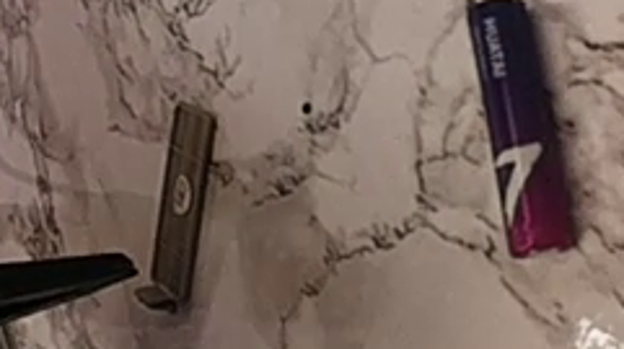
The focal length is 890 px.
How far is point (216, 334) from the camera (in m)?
0.235
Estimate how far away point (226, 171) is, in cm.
23.7
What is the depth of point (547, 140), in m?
0.140
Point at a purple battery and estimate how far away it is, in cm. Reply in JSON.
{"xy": [532, 187], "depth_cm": 13.7}
